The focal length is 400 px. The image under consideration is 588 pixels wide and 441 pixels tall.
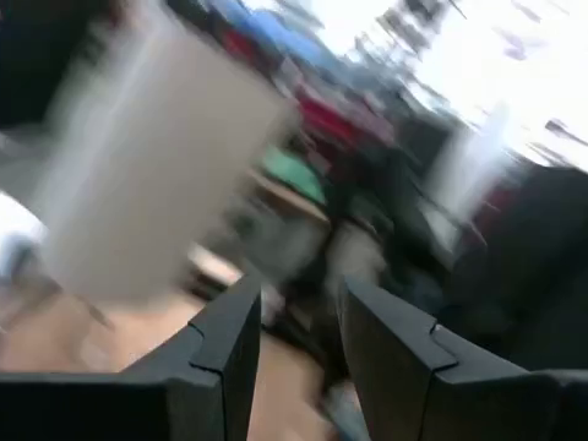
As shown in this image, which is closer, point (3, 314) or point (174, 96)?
point (174, 96)

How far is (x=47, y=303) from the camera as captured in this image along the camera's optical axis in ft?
1.712

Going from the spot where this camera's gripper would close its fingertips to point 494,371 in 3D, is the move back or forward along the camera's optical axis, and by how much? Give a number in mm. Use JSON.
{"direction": "back", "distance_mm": 50}

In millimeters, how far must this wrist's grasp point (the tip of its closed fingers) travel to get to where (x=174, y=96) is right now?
211

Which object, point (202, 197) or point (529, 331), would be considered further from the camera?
point (529, 331)

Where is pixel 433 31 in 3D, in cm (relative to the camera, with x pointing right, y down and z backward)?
(131.2, -179.6, -384.3)

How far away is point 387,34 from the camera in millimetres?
3896

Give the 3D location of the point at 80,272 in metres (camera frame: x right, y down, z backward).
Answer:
(-0.179, 0.044, -0.320)

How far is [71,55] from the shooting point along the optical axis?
255.6cm

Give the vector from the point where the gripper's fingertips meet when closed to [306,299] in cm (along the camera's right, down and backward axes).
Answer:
(1.9, 12.4, -61.4)

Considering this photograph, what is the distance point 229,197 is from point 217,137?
0.063 m

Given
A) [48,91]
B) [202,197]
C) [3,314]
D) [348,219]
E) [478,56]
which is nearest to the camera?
[202,197]

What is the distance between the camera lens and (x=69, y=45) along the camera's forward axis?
2509mm

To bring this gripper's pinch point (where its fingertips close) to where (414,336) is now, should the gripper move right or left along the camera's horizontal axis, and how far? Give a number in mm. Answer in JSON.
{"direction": "right", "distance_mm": 18}

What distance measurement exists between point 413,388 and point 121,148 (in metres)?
0.274

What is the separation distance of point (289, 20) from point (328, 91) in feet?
2.597

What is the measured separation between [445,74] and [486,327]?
3.758m

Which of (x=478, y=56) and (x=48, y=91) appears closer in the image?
(x=48, y=91)

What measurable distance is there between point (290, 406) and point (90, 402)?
0.650 metres

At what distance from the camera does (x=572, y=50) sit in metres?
3.564

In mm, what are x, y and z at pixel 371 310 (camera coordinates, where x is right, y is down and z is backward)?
(16, 19, -83)

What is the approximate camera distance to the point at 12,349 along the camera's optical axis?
411 millimetres

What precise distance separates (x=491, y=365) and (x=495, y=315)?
2.517ft

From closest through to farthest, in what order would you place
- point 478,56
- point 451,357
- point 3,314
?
point 451,357, point 3,314, point 478,56

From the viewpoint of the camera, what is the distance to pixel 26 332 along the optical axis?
0.436m

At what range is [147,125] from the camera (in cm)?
27.7

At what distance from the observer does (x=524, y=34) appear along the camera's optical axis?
3701mm
